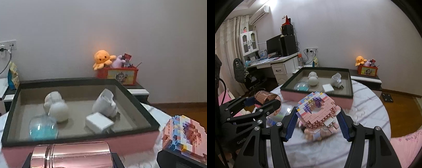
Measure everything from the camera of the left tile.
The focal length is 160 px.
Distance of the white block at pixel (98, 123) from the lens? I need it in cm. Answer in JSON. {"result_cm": 30.6}
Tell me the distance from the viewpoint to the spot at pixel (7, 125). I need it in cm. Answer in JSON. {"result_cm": 22.9}
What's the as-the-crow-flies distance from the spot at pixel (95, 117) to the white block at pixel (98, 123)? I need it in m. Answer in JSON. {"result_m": 0.018}
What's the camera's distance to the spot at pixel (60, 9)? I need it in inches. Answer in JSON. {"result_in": 47.0}
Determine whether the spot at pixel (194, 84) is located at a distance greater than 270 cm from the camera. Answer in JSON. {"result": false}
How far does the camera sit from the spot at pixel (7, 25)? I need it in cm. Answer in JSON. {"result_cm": 109.3}
